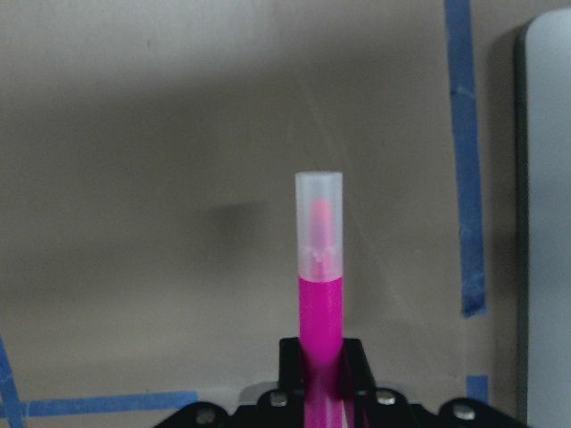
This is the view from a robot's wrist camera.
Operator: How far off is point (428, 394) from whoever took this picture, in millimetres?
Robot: 190 millimetres
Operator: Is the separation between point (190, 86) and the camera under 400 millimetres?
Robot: Yes
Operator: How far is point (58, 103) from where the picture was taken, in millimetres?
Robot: 172 millimetres
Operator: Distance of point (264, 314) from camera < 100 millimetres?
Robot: No
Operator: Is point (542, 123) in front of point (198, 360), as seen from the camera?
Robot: Yes
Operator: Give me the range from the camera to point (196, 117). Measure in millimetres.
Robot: 169 millimetres
